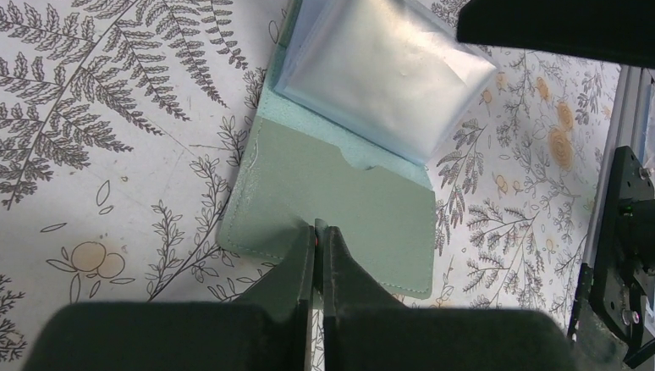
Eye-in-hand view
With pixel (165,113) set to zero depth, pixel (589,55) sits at -2.7 centimetres.
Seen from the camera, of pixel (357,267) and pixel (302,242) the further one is pixel (302,242).
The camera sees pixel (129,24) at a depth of 14.4 centimetres.
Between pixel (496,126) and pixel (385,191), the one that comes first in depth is pixel (385,191).
